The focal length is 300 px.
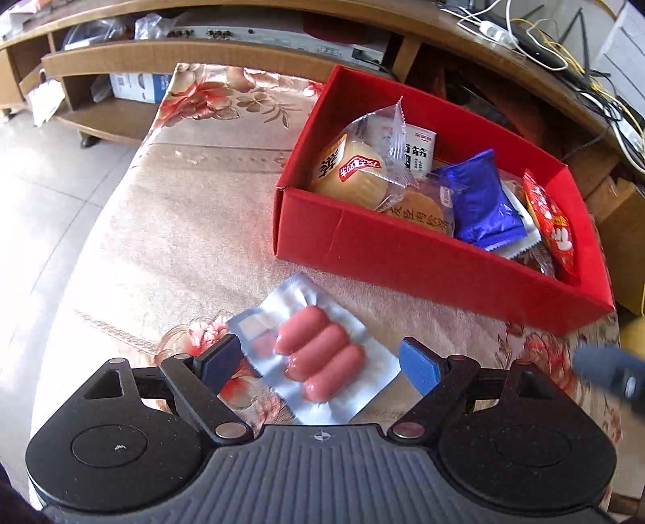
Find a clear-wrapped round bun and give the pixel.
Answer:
[355, 173]

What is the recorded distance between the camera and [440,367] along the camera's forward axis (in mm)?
106

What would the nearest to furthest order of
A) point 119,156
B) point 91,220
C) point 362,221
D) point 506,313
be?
point 362,221, point 506,313, point 91,220, point 119,156

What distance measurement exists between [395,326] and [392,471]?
0.525ft

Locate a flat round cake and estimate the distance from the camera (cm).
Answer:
[419, 210], 20.0 cm

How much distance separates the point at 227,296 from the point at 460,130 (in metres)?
0.269

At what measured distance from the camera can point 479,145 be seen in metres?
0.269

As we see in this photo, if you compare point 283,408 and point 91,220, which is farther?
point 91,220

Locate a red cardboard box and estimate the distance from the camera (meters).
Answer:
(387,254), 0.174 meters

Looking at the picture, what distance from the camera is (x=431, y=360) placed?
0.113 m

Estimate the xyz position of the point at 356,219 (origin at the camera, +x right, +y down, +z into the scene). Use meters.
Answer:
(0.018, -0.027, 0.154)

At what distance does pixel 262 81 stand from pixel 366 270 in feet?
0.891

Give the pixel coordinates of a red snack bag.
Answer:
(550, 226)

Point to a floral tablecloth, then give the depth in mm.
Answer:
(182, 210), 211 mm

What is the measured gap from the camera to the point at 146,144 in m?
0.245

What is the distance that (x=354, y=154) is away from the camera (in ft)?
0.527

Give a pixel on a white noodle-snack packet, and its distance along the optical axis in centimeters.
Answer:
(419, 149), 25.3 centimeters

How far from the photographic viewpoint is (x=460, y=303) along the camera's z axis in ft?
0.673

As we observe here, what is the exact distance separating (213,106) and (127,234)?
0.177 metres

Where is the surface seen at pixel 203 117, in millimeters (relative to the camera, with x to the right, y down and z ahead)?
(-123, -160, 267)

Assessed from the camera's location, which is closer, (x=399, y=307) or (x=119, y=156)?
(x=399, y=307)

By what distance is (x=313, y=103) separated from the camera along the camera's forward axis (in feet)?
0.996

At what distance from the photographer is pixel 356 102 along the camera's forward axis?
265 mm
